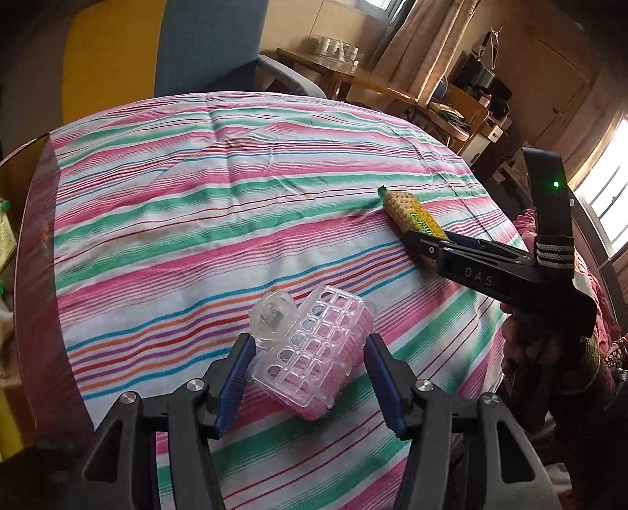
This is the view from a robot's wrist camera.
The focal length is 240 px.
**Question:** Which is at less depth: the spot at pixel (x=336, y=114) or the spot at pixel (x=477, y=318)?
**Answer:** The spot at pixel (x=477, y=318).

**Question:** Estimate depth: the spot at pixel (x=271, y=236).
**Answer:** 17.3 centimeters.

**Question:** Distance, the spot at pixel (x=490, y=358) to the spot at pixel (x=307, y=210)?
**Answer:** 22.1 centimeters.

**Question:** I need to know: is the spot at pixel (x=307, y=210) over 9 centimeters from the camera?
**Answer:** Yes.

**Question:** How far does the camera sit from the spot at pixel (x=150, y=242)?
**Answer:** 13.9 centimeters.

